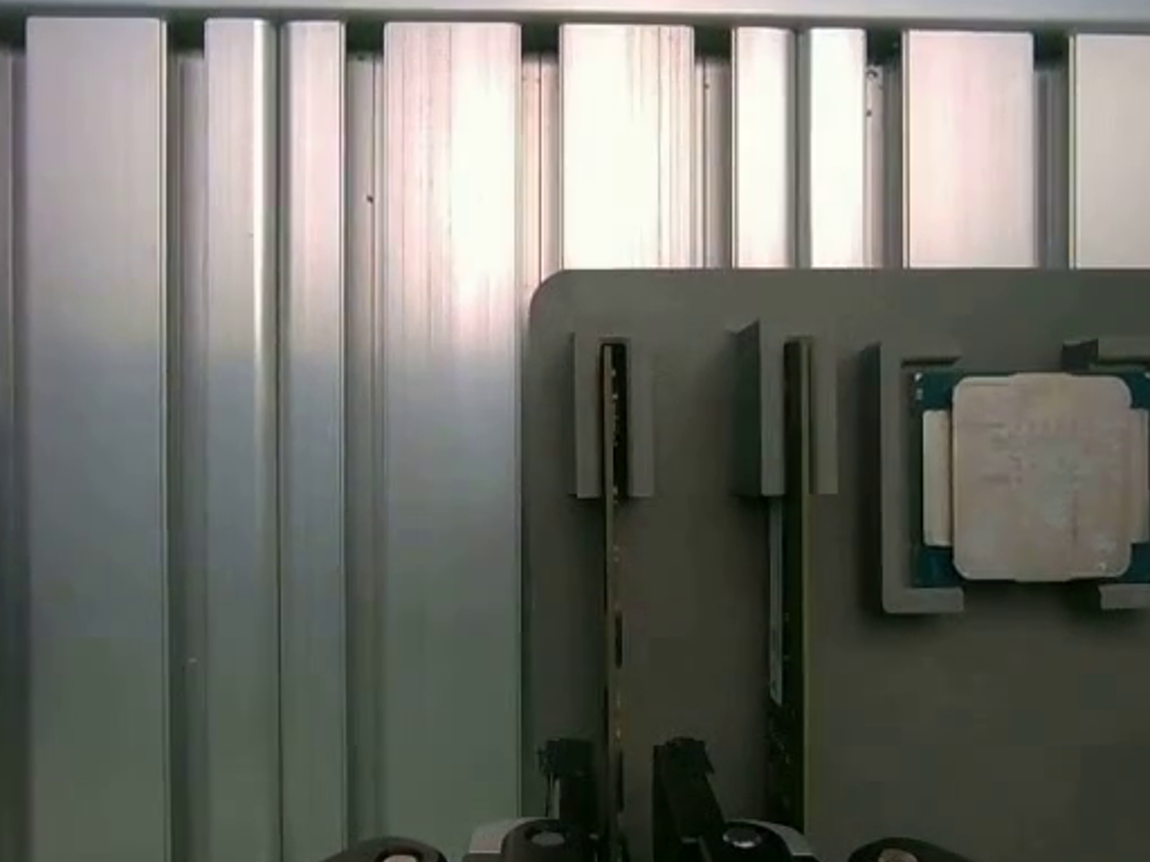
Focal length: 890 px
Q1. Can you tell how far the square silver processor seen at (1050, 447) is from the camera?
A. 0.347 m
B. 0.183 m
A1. B

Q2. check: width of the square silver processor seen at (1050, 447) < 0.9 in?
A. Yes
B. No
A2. B

